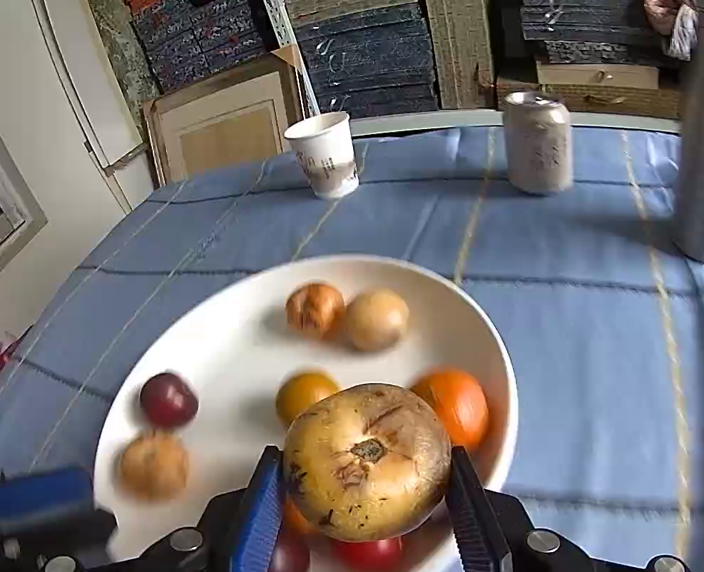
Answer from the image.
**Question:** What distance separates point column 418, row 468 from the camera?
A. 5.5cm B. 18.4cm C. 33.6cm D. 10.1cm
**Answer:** D.

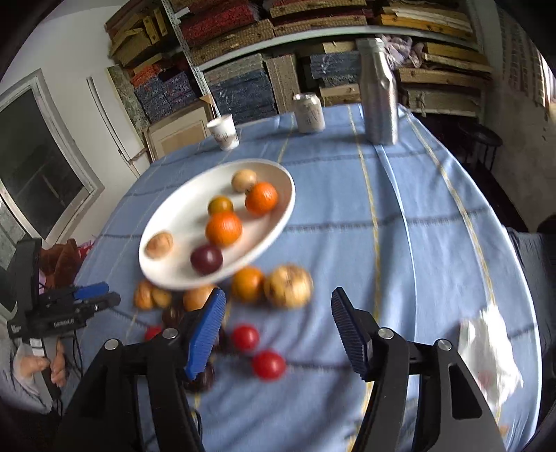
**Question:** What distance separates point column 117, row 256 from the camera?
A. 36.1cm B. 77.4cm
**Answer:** A.

